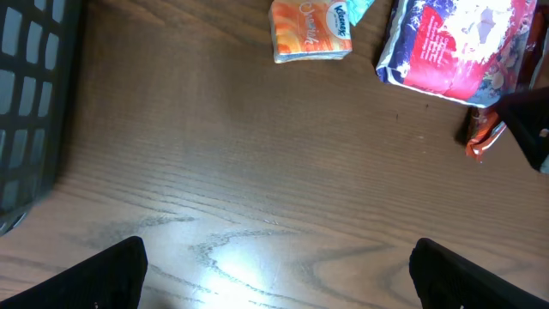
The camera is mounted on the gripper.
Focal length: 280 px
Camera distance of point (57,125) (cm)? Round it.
25 centimetres
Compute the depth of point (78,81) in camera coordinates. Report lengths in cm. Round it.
26 centimetres
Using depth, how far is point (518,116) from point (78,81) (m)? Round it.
0.38 metres
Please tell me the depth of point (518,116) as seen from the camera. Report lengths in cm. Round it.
21 centimetres
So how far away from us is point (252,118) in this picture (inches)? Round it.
11 inches
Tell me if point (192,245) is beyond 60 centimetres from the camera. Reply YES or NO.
NO
